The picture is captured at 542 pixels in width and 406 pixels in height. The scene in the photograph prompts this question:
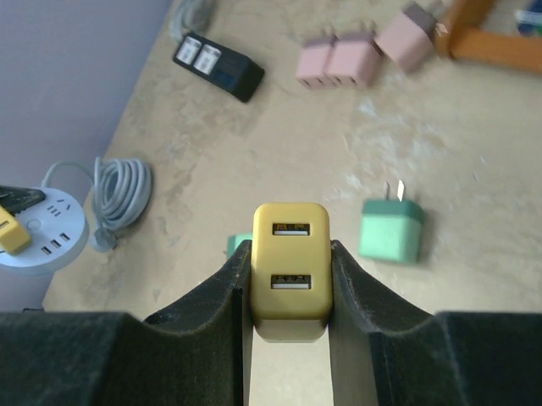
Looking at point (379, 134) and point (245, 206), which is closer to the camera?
point (379, 134)

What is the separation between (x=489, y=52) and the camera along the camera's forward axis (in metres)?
0.251

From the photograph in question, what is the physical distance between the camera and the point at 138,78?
768 millimetres

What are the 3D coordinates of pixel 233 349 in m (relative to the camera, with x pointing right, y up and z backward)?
(-0.008, -0.030, -0.075)

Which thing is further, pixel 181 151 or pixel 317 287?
pixel 181 151

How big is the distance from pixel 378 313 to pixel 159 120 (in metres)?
0.595

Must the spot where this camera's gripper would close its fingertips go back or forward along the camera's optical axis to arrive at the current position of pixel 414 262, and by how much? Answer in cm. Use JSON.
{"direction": "forward", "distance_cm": 11.2}

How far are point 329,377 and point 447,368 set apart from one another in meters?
0.285

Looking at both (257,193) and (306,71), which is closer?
(306,71)

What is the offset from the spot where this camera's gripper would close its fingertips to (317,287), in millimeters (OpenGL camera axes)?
(5, -7, 41)

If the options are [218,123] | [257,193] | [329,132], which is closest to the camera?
[329,132]

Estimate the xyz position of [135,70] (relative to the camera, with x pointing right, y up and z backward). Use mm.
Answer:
(-272, 266, -761)

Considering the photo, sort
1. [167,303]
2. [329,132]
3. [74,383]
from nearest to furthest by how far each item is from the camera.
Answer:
[74,383] < [329,132] < [167,303]

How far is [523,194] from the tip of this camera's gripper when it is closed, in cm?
18.1

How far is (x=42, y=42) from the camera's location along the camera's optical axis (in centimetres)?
65.8

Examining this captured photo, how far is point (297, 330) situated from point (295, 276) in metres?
0.017

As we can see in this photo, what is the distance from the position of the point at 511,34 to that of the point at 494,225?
14.3 centimetres

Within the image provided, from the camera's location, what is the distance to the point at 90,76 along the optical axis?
0.715 meters

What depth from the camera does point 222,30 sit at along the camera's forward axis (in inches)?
22.09

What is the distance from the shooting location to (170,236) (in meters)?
0.493

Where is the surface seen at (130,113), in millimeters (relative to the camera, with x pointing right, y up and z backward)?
(-256, 164, -695)

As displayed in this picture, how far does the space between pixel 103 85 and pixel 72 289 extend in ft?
1.262

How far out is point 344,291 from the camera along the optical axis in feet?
0.297

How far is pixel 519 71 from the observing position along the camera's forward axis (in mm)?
256

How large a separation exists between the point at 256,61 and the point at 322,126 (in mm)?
167

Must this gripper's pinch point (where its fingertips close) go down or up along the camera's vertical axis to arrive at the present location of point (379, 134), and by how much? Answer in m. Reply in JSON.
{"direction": "up", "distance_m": 0.079}

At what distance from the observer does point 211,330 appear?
6.1 cm
